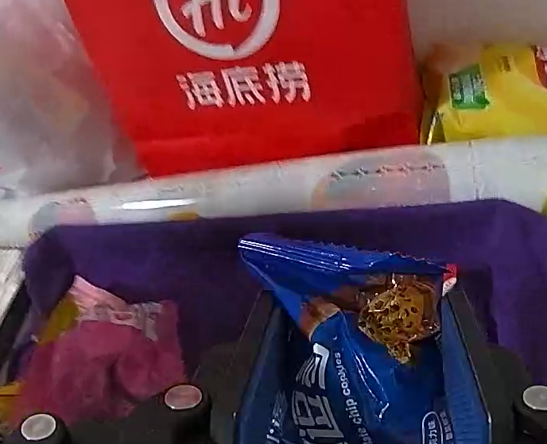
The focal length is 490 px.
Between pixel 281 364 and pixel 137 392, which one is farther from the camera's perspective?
pixel 137 392

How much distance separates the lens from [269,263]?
0.12m

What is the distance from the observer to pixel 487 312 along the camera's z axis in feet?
0.76

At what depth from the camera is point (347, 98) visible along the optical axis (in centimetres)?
30.1

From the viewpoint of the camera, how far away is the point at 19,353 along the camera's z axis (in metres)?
0.30

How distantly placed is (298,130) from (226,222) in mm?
80

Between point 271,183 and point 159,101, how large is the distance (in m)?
0.11

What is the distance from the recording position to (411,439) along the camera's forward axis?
3.92 inches

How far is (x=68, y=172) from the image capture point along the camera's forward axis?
0.39m

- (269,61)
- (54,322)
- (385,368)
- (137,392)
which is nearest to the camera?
(385,368)

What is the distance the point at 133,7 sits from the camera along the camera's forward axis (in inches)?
11.45

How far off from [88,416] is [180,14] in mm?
237

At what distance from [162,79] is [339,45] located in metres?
0.13

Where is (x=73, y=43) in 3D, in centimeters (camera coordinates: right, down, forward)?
(-18.1, -15.0, 38.6)

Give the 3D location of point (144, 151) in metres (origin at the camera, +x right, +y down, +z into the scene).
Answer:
(-0.106, -0.055, 0.385)

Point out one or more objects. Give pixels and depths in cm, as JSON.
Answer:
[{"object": "blue cookie packet", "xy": [353, 372], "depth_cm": 10.2}, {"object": "purple cloth", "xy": [512, 261], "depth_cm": 23.4}]

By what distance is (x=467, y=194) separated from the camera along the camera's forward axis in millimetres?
265

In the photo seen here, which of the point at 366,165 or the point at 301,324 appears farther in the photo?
the point at 366,165
